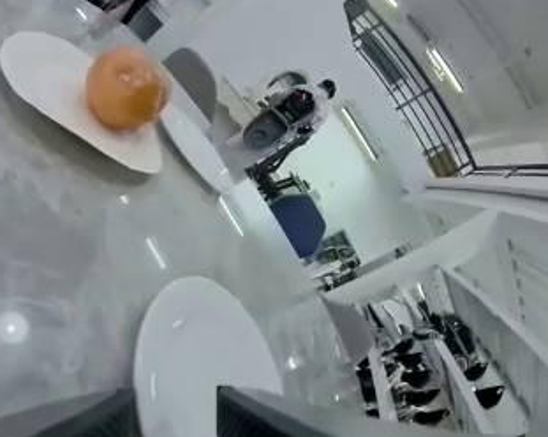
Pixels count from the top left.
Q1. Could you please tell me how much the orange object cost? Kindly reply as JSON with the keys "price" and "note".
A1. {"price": null, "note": "The price can't be determined from the photo."}

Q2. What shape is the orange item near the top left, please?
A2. Roughly round, like a ball.

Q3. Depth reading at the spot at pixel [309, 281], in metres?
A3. 0.68

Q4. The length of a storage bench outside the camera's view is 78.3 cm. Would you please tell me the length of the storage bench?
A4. The storage bench is 78.3 cm long.

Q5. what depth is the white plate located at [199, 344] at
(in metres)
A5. 0.14

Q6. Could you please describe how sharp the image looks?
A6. The image looks somewhat soft and blurry, with little fine detail.

